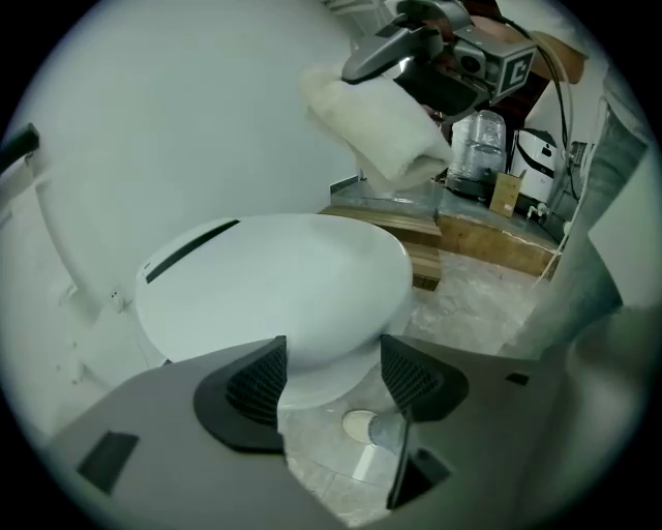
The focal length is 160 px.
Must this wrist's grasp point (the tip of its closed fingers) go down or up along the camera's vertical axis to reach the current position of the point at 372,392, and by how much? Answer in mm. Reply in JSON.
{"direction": "down", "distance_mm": 401}

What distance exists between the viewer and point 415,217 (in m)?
1.134

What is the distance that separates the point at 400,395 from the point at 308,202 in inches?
50.03

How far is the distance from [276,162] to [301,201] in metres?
0.349

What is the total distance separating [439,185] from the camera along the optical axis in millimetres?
1875

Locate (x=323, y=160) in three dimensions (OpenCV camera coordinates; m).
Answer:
(-0.079, -0.901, 1.208)

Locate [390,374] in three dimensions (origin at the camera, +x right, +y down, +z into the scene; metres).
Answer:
(0.035, 0.066, 0.079)

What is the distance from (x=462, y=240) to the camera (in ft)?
3.248

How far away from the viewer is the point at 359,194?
148.2 cm

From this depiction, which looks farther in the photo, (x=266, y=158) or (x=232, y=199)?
(x=266, y=158)

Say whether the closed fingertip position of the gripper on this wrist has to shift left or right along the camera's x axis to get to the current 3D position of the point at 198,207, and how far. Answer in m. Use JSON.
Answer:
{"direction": "left", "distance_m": 0.558}

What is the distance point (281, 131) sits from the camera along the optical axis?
75.0 centimetres

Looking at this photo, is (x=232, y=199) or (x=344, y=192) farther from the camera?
(x=344, y=192)

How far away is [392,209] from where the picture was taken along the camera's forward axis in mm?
1276

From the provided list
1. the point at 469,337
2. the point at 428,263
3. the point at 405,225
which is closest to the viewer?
the point at 469,337

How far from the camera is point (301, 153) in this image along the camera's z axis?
3.141 feet

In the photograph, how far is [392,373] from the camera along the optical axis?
0.077 m

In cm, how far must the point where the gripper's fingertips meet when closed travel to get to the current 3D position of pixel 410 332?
67.2

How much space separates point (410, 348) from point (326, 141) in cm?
158.3

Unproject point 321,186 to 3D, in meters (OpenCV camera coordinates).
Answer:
(-0.098, -0.684, 1.286)

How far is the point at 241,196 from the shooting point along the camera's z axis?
2.211 feet

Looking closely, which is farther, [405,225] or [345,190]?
[345,190]

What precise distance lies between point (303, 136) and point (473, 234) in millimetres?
1439

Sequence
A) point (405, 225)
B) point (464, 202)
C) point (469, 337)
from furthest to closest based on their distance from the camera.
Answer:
point (464, 202) → point (405, 225) → point (469, 337)

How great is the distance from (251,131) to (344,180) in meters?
1.244

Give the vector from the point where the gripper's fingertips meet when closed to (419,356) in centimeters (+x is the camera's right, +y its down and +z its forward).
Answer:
(3.2, -1.1, -5.0)

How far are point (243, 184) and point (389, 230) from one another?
944mm
